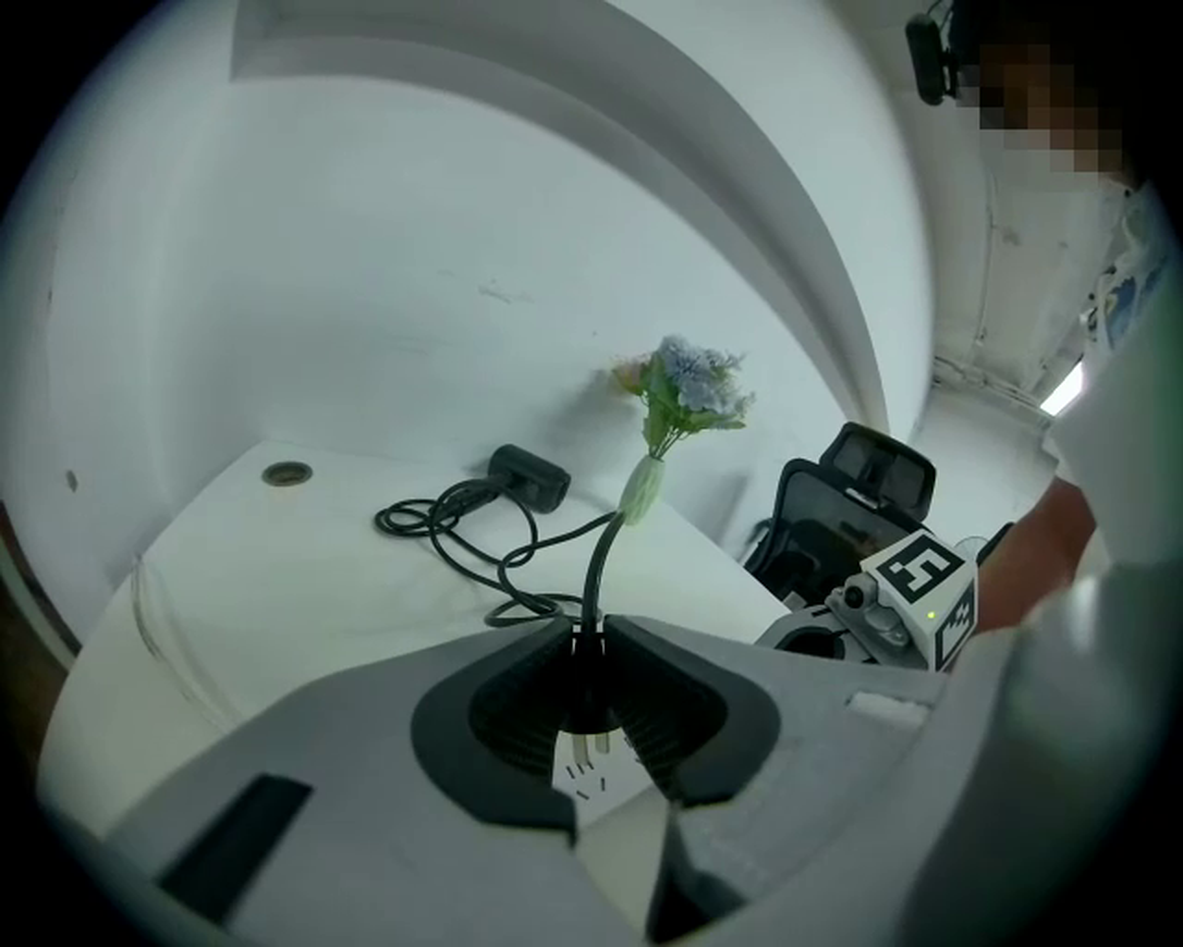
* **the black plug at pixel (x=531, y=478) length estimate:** 12.6 cm.
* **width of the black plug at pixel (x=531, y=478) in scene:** 6.8 cm.
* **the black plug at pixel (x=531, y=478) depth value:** 40.8 cm.
